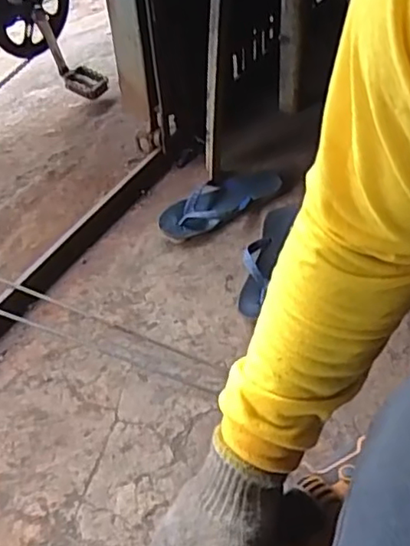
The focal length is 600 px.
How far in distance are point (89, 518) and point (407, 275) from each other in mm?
441

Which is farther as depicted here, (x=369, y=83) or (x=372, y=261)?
(x=372, y=261)

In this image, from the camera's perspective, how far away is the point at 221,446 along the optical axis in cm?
44.9

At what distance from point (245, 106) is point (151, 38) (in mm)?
483

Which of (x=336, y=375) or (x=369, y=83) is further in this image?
(x=336, y=375)

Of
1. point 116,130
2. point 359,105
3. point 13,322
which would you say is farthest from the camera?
point 116,130

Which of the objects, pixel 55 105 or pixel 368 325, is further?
pixel 55 105

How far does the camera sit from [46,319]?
2.813 ft

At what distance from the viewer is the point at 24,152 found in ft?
4.06

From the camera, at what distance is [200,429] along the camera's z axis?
721 mm

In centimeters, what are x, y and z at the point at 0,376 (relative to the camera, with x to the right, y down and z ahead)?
(-26.0, 12.8, 79.0)

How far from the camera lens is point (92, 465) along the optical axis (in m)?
0.70

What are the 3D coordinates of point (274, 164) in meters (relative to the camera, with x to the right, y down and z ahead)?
(0.128, -0.201, 1.078)

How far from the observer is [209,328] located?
82.4 cm

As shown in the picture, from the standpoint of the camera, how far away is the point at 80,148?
47.12 inches

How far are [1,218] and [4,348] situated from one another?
12.29 inches

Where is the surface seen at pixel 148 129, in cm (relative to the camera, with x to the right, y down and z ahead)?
(-10.3, -26.3, 107.1)

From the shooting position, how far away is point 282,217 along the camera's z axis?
97.2 centimetres

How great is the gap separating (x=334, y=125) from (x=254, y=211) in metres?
0.67

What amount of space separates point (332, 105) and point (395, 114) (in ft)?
0.26

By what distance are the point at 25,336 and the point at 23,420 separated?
12.8cm

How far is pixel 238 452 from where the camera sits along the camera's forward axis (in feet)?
1.43

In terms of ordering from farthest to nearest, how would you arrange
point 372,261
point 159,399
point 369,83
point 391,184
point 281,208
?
1. point 281,208
2. point 159,399
3. point 372,261
4. point 391,184
5. point 369,83
